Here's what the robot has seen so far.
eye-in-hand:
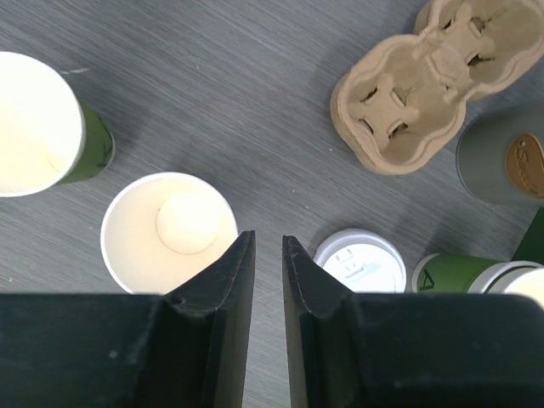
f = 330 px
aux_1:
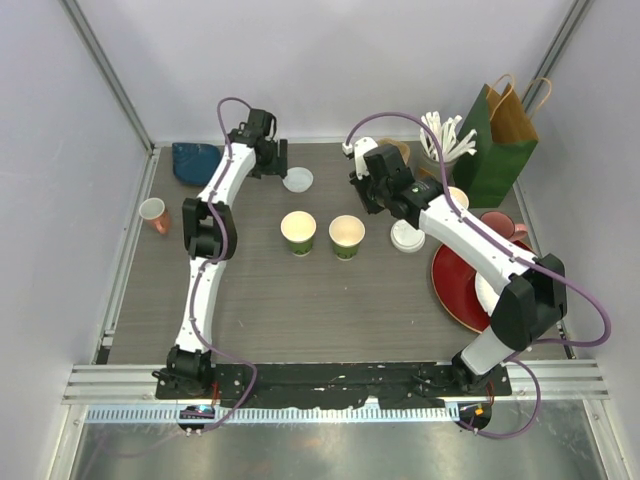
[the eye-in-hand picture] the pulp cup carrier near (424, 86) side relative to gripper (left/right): right
